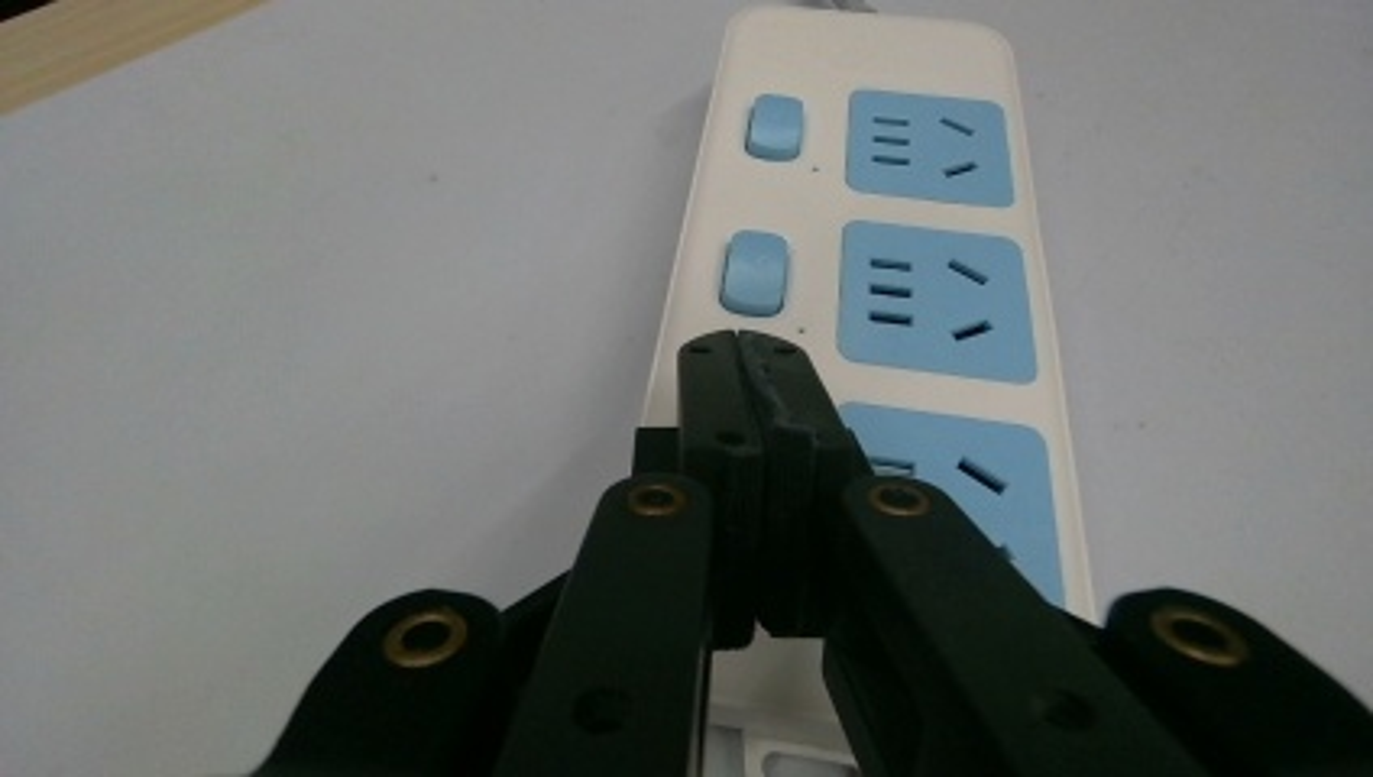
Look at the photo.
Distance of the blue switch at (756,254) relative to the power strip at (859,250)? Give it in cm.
2.1
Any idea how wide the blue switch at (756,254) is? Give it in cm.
1.1
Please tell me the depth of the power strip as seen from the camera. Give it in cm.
13.7
